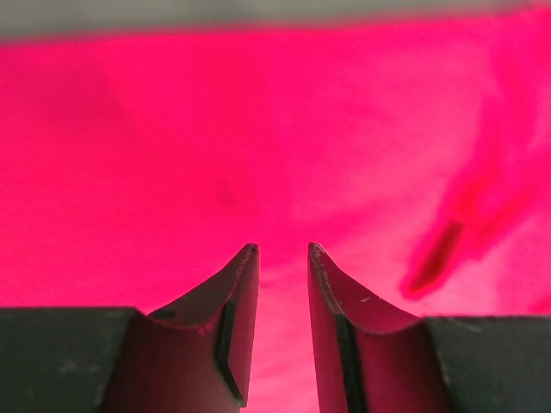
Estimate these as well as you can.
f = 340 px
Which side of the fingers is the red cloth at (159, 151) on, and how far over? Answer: Measured left/right from the fingertips, the red cloth at (159, 151) sits 5.2 centimeters left.
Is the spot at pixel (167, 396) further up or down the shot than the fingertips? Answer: The spot at pixel (167, 396) is further down in the shot.
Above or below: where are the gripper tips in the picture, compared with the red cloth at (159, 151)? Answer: The gripper tips appear below the red cloth at (159, 151) in the picture.
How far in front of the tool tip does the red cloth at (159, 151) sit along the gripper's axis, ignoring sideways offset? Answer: In the pointing direction, the distance still to close between the jaws and the red cloth at (159, 151) is 2.8 centimeters.
